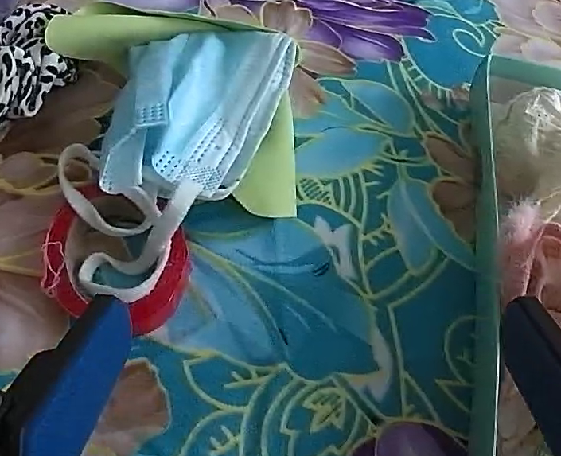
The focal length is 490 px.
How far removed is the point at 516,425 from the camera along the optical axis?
14.2 cm

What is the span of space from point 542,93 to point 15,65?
228 millimetres

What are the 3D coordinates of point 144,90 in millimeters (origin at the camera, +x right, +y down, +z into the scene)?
(-46, -45, 156)

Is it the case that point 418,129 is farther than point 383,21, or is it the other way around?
point 383,21

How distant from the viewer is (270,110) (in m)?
0.181

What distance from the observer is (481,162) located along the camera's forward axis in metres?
0.192

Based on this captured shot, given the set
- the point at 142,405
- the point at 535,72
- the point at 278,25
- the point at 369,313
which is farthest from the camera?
the point at 278,25

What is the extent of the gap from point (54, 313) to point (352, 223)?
0.121 meters

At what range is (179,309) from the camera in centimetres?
17.4

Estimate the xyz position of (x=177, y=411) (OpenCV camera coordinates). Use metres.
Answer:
(-0.035, 0.063, 0.156)

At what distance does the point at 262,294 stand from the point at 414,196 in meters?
0.077

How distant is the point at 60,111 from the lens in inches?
8.31

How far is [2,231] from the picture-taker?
7.07 inches

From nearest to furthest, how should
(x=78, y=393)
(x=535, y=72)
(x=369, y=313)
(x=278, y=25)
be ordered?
(x=78, y=393)
(x=369, y=313)
(x=535, y=72)
(x=278, y=25)

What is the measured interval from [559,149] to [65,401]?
18.5cm

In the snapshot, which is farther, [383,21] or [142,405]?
[383,21]

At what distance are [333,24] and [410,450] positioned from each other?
216mm

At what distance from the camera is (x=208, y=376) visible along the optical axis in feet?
0.535

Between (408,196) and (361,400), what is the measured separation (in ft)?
0.286

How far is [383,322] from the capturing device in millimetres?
175

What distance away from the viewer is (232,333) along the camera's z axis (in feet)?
0.561

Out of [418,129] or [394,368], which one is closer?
[394,368]

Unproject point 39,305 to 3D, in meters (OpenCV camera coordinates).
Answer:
(-0.091, 0.031, 0.168)
